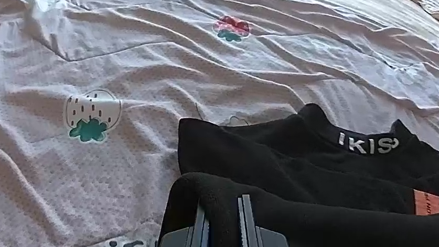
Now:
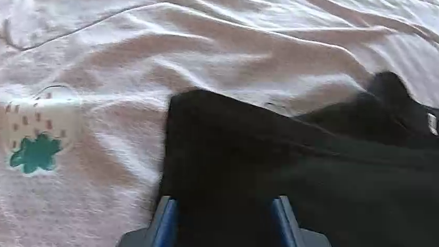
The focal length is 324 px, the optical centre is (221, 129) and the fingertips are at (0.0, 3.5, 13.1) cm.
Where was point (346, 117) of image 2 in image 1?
[282, 128]
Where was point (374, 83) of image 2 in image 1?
[303, 110]
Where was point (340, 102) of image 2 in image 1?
[279, 119]
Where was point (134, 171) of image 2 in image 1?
[157, 144]
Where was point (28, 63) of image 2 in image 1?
[76, 71]
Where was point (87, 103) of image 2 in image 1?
[126, 103]
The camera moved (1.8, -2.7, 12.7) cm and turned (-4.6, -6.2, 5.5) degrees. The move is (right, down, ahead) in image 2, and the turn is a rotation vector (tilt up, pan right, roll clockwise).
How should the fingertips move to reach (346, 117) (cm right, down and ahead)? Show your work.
In image 1: (282, 128)
Lens distortion: too large to triangulate
Depth ~ 18.4 cm
Right of the camera ~ 7.5 cm
Down from the camera ~ -0.7 cm
Offset = (right, down, depth) - fingertips = (7.5, -0.7, 18.4) - (0.0, 3.5, 13.1) = (7.5, -4.2, 5.3) cm
Between the fingers? no
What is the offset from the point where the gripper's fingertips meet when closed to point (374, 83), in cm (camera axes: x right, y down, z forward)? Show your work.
In image 1: (303, 110)
Lens distortion: too large to triangulate
Depth ~ 19.9 cm
Right of the camera ~ 10.3 cm
Down from the camera ~ -3.1 cm
Offset = (right, down, depth) - fingertips = (10.3, -3.1, 19.9) - (0.0, 3.5, 13.1) = (10.3, -6.6, 6.8) cm
Between the fingers? no
